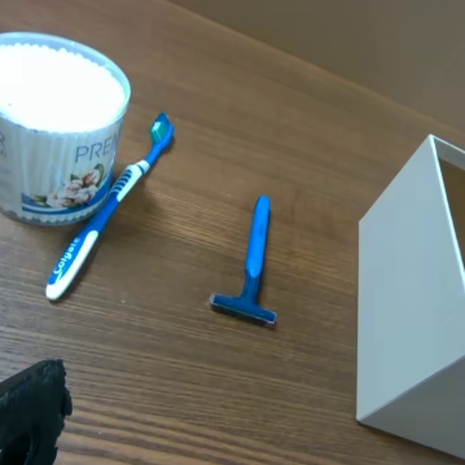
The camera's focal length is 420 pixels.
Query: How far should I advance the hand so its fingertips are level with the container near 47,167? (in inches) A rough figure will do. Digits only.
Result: 6
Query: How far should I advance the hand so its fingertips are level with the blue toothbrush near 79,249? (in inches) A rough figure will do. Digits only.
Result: 6
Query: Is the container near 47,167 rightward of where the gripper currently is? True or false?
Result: false
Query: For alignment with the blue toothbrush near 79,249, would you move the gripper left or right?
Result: left
